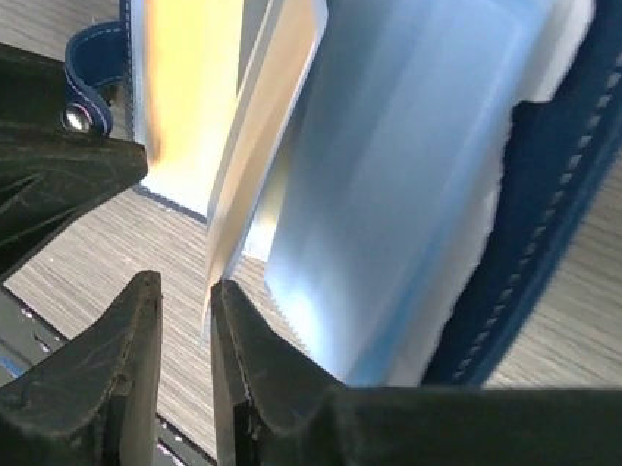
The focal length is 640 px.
### what is distance between the surface at (x=137, y=257) and the surface at (x=266, y=277)
roughly 9.1 centimetres

### I'm trying to tell which is farther from the camera, the surface at (x=137, y=257) or the surface at (x=599, y=117).
The surface at (x=137, y=257) is the farther one.

### What distance is the surface at (x=266, y=277) from the camera at?
Roughly 17.9 centimetres.

### If I'm looking through this camera, how far away is the surface at (x=209, y=81)?
It's roughly 17.3 centimetres from the lens.

### What depth does the camera see the surface at (x=43, y=287) at?
Maybe 30.7 centimetres.

### What is the true 3D distance from the surface at (x=495, y=180) to the surface at (x=209, y=81)?
Best guess: 8.4 centimetres.

### How distant is the surface at (x=43, y=287) from the surface at (x=599, y=117)?
Around 26.5 centimetres, point to point.

### What distance separates the surface at (x=600, y=126) from the camera?
Looks like 13.1 centimetres.

